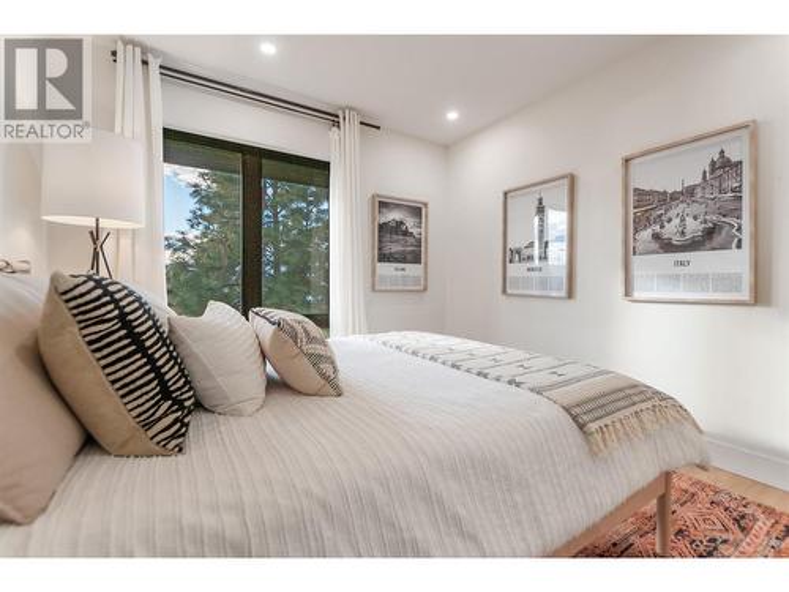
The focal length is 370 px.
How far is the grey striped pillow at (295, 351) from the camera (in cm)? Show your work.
Opposite edges: (250, 309), (341, 394)
Real size ≈ 39.0 cm
Size in pixels = sqrt((341 - 250)^2 + (394 - 309)^2) = 125 px
Distance from the camera = focal length * real size / size in pixels = 370 * 39.0 / 125 = 115.4 cm
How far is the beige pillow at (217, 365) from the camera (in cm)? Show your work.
Opposite edges: (207, 303), (254, 412)
Real size ≈ 32.1 cm
Size in pixels = sqrt((254 - 207)^2 + (412 - 303)^2) = 119 px
Distance from the camera = focal length * real size / size in pixels = 370 * 32.1 / 119 = 99.8 cm
